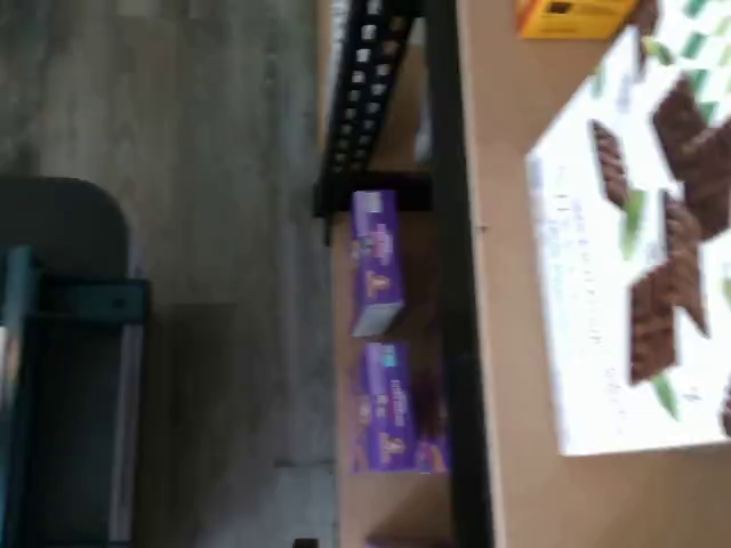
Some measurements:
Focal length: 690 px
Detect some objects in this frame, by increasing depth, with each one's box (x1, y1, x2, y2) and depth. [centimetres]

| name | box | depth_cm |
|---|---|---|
| white chocolate box | [527, 0, 731, 456] | 26.3 |
| black metal shelf | [314, 0, 495, 547] | 65.6 |
| purple box | [354, 342, 417, 472] | 73.3 |
| purple box | [352, 191, 404, 337] | 78.1 |
| purple box | [416, 376, 451, 474] | 84.4 |

